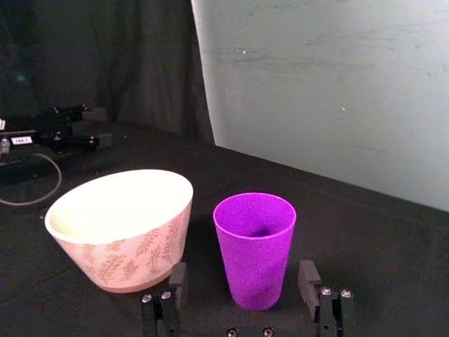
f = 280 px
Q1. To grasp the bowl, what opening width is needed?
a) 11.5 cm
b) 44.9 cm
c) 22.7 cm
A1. a)

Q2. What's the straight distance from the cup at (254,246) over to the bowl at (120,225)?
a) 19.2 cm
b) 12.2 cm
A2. a)

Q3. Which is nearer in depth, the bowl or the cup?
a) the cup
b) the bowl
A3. a)

